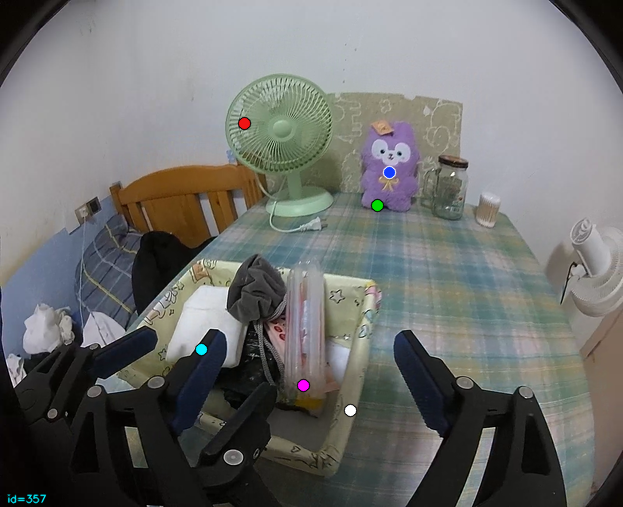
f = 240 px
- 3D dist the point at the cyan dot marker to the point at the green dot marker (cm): 52
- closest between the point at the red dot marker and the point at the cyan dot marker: point at the cyan dot marker
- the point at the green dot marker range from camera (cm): 54
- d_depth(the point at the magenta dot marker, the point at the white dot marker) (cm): 5
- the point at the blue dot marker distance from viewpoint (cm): 49
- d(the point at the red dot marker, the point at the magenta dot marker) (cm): 45
